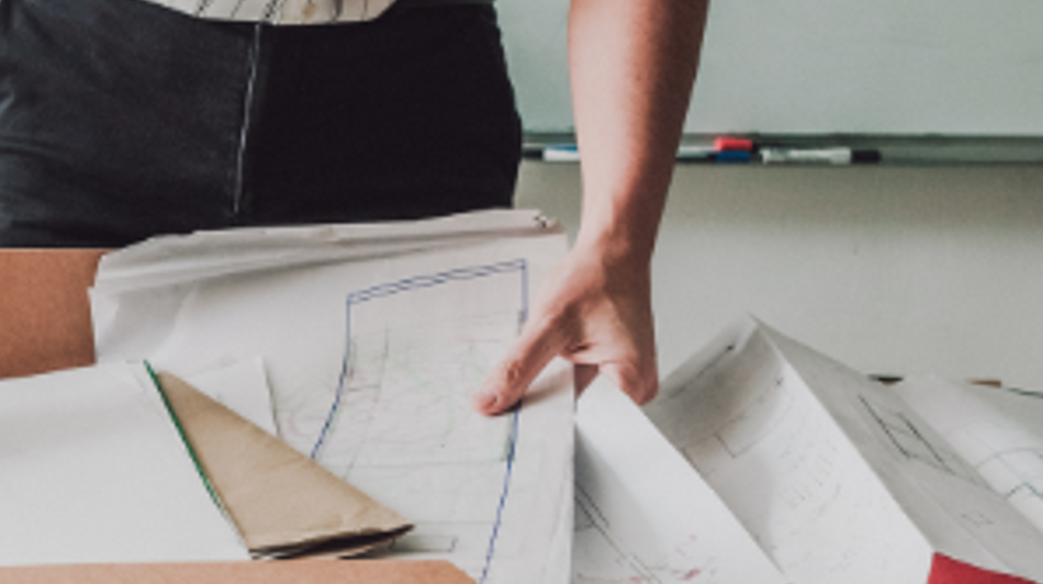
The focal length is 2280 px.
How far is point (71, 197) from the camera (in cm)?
152.8
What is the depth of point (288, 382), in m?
1.260
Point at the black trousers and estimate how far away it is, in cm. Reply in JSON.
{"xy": [222, 117], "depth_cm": 152.4}
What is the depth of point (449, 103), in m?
1.570
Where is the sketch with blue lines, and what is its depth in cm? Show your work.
Position in the image: (386, 375)
Endpoints: (138, 246), (572, 498)
Size in the image = sqrt((572 - 138)**2 + (498 - 246)**2) = 502 px
True size ~ 28.2 cm
Depth = focal length * true size / size in the image = 2280 * 28.2 / 502 = 128.1 cm
